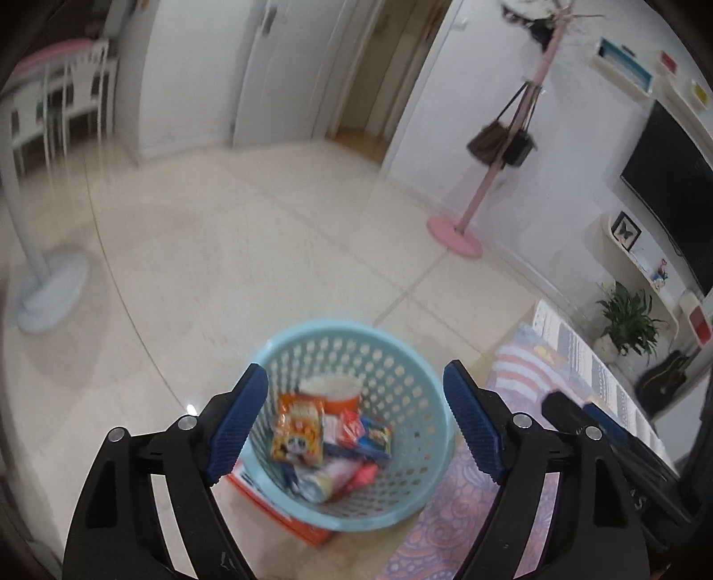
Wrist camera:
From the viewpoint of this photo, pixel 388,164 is 175 centimetres away.
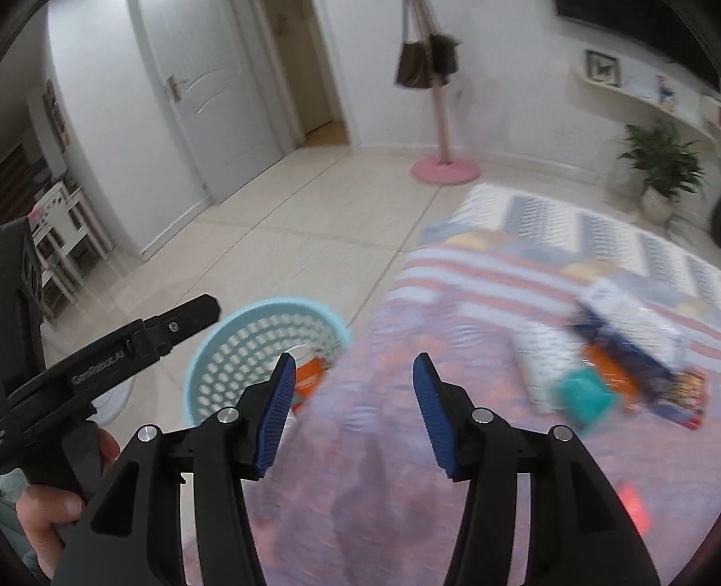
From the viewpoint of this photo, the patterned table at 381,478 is 18 centimetres away.
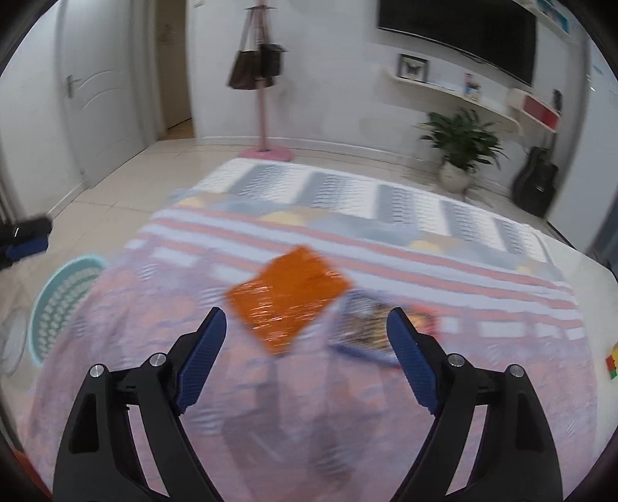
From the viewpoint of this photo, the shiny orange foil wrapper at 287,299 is 22 centimetres away.
